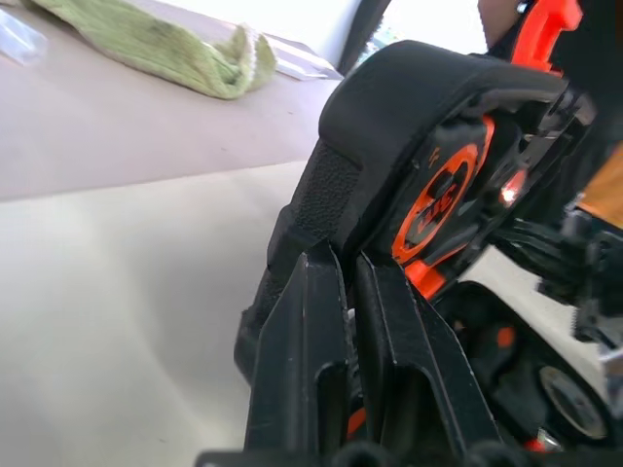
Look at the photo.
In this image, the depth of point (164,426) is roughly 5.4 in.
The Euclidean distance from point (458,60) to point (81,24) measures 12.4 in.
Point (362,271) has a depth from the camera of 3.2 in.
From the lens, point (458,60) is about 3.5 in away.
